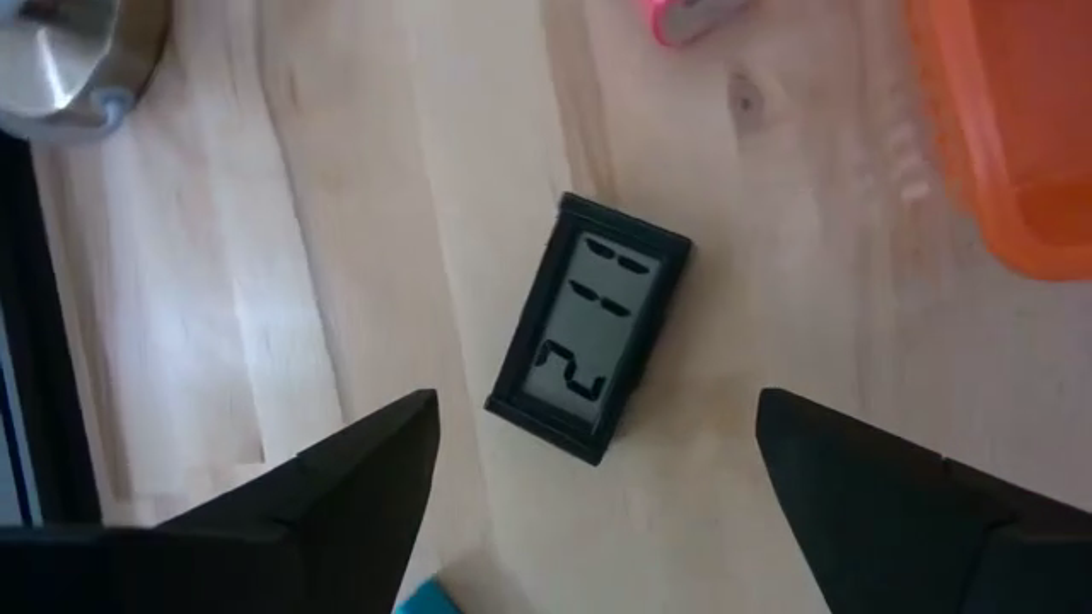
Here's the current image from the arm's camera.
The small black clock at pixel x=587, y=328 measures 3 centimeters across.
